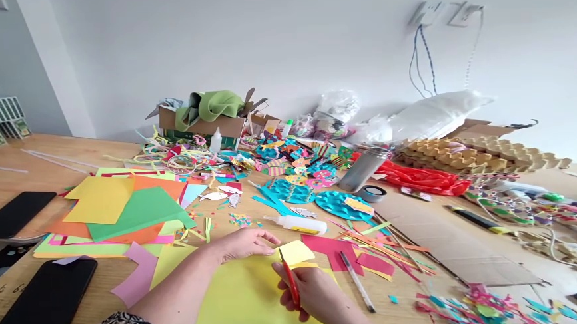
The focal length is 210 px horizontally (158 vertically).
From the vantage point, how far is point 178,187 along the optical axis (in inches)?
19.51

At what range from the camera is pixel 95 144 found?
0.651 meters

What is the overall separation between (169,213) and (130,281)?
7.35 inches

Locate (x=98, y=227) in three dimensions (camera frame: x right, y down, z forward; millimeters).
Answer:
(-359, 163, 296)

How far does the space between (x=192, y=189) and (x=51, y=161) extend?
479 millimetres

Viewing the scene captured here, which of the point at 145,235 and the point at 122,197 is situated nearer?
the point at 145,235

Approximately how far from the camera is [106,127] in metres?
1.130

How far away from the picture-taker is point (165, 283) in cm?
21.3

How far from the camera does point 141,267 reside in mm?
262

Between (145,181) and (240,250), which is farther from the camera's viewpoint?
(145,181)

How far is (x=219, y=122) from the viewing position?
74.8 centimetres

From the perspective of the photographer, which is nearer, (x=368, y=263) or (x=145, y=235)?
(x=145, y=235)

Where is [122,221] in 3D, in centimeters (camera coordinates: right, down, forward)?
(-32.8, 15.4, 32.9)

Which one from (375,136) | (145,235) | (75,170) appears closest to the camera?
(145,235)

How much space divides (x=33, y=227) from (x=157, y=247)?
25.5 cm

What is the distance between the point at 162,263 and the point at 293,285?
0.217m

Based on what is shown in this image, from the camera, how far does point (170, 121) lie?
0.686 metres

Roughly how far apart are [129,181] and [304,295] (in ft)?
1.628

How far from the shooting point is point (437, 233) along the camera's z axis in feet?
2.130

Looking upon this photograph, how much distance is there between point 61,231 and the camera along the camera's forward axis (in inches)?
10.31

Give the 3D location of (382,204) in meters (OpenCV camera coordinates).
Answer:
(0.259, 0.171, 0.712)

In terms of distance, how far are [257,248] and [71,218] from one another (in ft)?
1.266

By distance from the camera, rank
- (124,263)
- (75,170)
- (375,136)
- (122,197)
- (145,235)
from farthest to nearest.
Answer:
(375,136) → (75,170) → (122,197) → (145,235) → (124,263)
